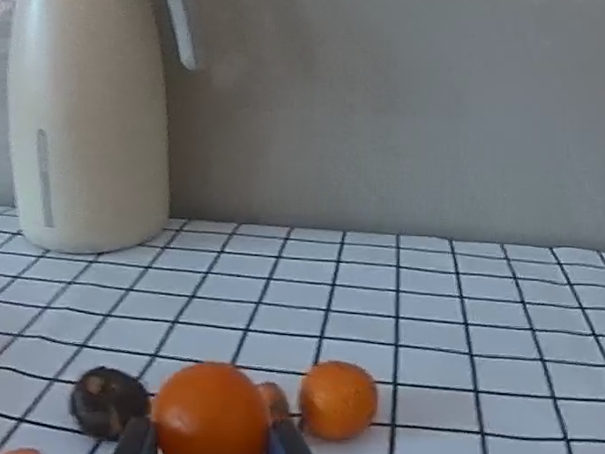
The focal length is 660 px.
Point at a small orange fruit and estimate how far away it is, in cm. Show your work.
Position in the image: (334, 398)
Endpoints: (338, 361), (338, 441)
Apparent size = 441 - 361 = 80 px
True size ≈ 3.8 cm
Depth = focal length · true size / apparent size = 660 · 3.8 / 80 = 31.4 cm
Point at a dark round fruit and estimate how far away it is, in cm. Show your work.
Position in the image: (108, 398)
Endpoints: (77, 423), (136, 379)
Apparent size = √((136 - 77)² + (423 - 379)²) = 74 px
True size ≈ 3.6 cm
Depth = focal length · true size / apparent size = 660 · 3.6 / 74 = 32.1 cm
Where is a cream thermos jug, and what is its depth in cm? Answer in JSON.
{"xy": [89, 147], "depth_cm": 49.1}
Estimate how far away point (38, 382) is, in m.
0.363
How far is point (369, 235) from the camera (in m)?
0.556
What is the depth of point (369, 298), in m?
0.452
